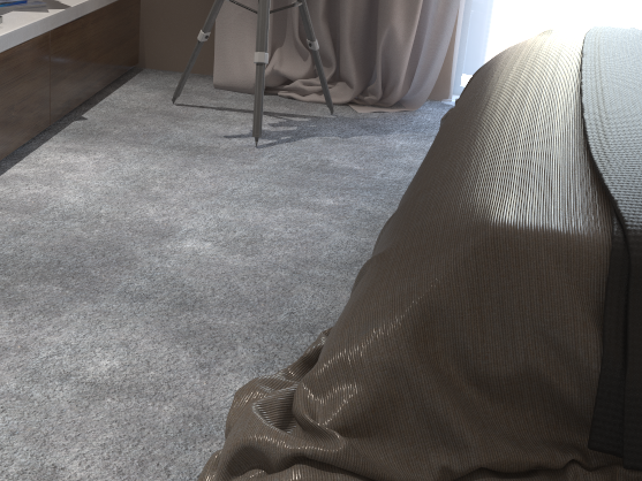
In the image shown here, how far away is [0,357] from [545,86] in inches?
44.9

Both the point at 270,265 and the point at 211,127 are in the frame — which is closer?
the point at 270,265

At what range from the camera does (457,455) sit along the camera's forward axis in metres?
1.16

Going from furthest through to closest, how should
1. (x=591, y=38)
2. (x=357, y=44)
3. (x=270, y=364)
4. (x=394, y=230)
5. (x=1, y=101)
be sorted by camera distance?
(x=357, y=44) > (x=1, y=101) > (x=591, y=38) > (x=270, y=364) > (x=394, y=230)

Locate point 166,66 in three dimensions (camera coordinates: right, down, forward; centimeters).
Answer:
(-68, -77, 443)

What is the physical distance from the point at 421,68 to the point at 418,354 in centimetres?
313

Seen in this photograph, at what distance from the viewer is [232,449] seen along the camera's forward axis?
1168mm

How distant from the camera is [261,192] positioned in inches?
117

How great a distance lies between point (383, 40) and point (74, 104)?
1228 mm

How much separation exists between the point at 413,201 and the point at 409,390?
0.37m

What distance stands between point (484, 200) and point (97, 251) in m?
1.39

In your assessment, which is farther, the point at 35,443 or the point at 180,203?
the point at 180,203

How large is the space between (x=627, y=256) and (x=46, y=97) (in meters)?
2.55

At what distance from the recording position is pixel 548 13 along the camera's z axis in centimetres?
414

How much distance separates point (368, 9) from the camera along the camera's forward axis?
408cm

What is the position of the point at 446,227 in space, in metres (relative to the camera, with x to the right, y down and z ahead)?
(0.16, -0.02, 1.25)

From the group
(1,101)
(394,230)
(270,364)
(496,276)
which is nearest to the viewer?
(496,276)

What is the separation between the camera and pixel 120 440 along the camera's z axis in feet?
5.59

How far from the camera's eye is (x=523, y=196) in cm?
128

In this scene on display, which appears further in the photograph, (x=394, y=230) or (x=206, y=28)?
(x=206, y=28)

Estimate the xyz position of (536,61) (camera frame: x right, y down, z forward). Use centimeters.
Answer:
(46, -38, 215)

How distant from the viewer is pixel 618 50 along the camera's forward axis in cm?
212

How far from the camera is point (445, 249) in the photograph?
1203mm
